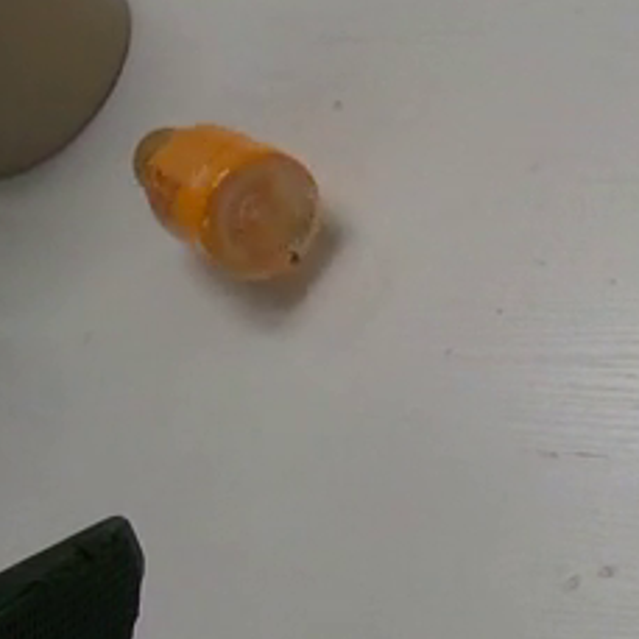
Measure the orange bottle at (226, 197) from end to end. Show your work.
True size ≈ 9.9 cm
Opposite edges: (135, 152), (314, 242)
Apparent size = √((314 − 135)² + (242 − 152)²) = 200 px
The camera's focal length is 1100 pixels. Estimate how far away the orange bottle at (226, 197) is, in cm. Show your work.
Distance from the camera = focal length × true size / apparent size = 1100 × 9.9 / 200 = 54.5 cm
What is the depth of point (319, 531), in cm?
50.9
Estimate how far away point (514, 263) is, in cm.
51.5
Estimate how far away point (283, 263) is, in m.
0.542
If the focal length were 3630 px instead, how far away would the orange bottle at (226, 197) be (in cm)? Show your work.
Distance from the camera = focal length × true size / apparent size = 3630 × 9.9 / 200 = 179.7 cm
